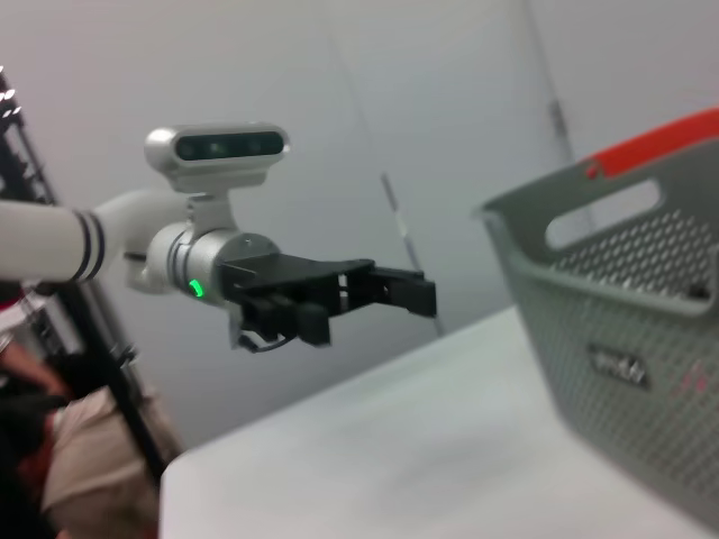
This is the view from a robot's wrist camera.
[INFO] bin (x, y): (x=629, y=338)
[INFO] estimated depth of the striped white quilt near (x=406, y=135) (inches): not found
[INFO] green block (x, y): not in this picture
